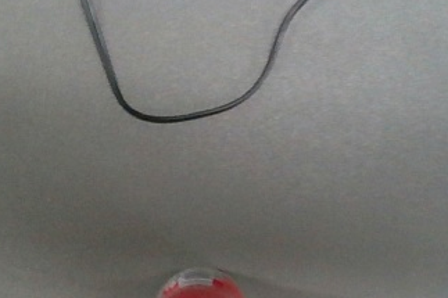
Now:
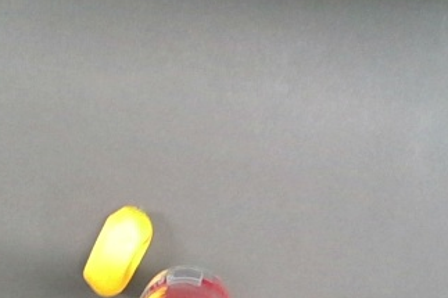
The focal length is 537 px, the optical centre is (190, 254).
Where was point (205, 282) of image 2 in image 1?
moved
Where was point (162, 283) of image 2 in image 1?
moved
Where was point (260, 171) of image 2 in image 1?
out of view
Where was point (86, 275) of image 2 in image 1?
out of view
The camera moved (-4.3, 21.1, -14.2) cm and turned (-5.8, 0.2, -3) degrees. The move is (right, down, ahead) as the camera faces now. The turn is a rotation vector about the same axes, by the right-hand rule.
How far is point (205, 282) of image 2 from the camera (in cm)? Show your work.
Match in image 1: it moved, so can't triangulate
Depth by eye ~ 23.7 cm
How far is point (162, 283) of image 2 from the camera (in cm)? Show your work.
Match in image 1: it moved, so can't triangulate
Depth by eye ~ 22.6 cm
